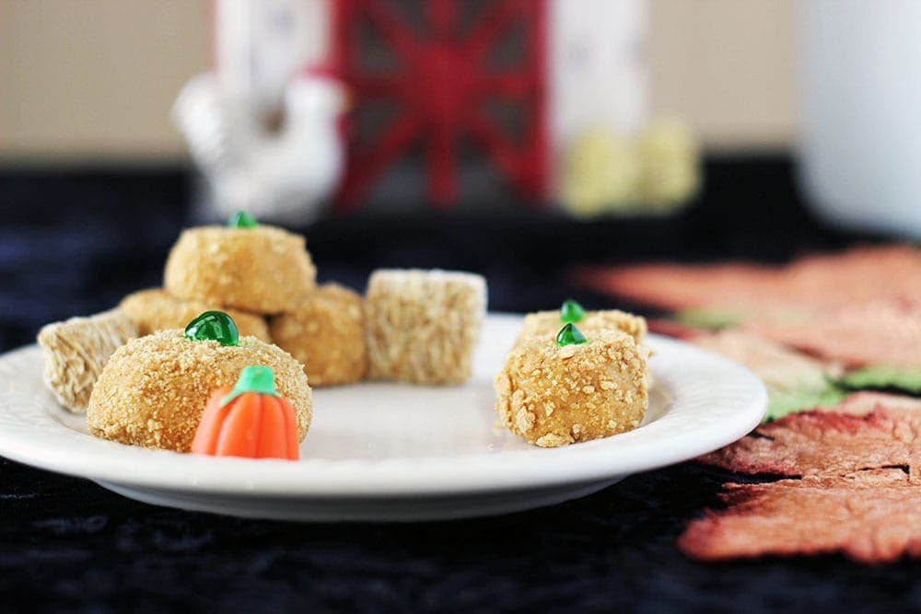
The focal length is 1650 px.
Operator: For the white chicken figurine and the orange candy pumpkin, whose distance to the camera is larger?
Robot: white chicken figurine
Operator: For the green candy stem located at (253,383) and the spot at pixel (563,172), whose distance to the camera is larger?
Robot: spot at pixel (563,172)
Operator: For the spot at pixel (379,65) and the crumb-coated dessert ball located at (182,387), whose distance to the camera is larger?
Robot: spot at pixel (379,65)
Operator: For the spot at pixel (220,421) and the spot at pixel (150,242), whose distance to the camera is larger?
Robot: spot at pixel (150,242)
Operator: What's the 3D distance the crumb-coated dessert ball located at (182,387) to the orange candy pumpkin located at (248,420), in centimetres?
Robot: 2.3
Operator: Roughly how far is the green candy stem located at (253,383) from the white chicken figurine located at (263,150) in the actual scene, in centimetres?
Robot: 49.0
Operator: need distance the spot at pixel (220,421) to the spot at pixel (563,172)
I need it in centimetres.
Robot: 56.8
